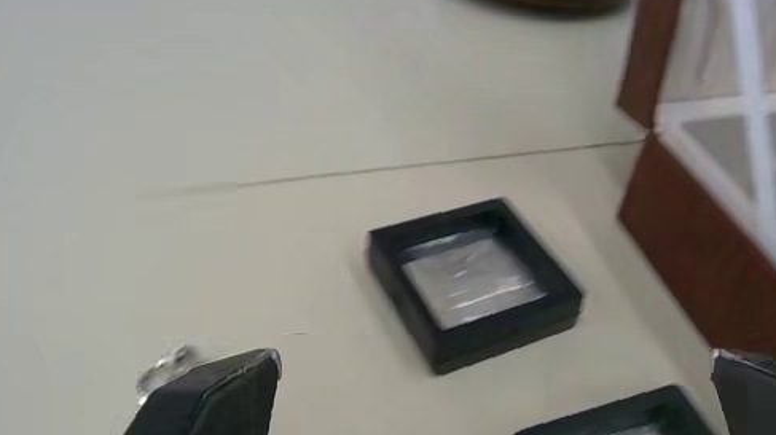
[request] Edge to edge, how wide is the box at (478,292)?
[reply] 6.6cm
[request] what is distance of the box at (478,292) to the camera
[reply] 26.1cm
